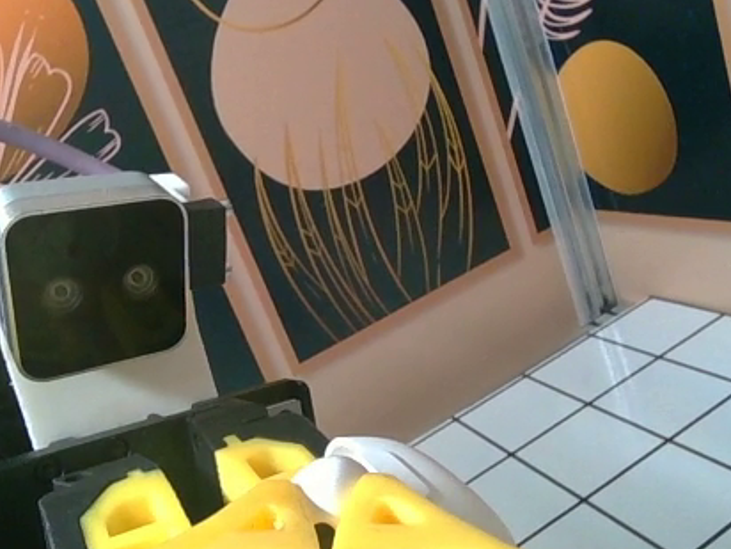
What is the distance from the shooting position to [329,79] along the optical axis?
76.3 cm

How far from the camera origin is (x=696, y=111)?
71.0 centimetres

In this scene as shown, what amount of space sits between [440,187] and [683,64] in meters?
0.281

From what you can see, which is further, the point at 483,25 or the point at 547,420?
the point at 483,25

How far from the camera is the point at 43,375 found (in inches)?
6.22

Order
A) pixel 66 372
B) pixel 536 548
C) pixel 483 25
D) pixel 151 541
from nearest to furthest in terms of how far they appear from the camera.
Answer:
pixel 151 541
pixel 66 372
pixel 536 548
pixel 483 25

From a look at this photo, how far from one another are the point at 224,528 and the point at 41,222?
0.094m

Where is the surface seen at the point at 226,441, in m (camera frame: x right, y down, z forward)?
(-0.033, 0.039, 0.163)

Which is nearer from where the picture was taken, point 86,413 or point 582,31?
point 86,413

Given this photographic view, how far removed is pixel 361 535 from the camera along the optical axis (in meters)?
0.075

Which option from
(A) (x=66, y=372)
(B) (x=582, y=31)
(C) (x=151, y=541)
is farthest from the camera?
(B) (x=582, y=31)

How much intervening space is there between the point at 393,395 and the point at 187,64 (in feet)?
1.445

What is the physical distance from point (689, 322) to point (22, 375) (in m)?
0.784

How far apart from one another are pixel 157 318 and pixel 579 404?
0.639m

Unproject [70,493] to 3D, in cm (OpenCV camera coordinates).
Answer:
(-6.3, 4.6, 14.5)

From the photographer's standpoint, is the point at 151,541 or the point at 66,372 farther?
the point at 66,372

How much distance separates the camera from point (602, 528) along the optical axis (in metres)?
0.574

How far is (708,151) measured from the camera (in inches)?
28.36

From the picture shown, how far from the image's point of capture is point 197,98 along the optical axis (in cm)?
70.3

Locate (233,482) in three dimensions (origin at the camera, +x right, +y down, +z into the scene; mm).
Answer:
(-29, 45, 152)

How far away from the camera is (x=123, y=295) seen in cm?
16.0

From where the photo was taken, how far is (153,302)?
0.542 ft

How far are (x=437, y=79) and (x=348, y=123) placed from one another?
12.4cm
